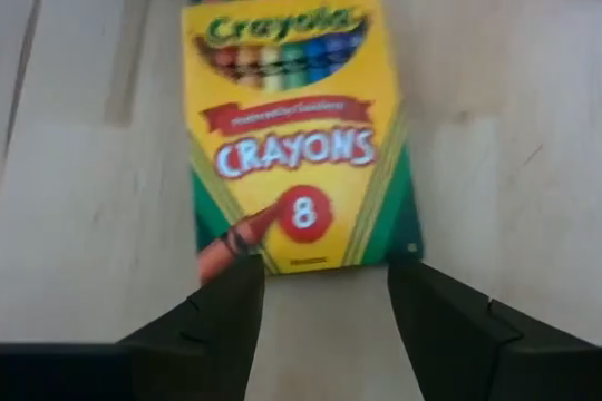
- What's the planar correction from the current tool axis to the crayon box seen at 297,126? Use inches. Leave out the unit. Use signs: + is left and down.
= [0.4, -1.5]
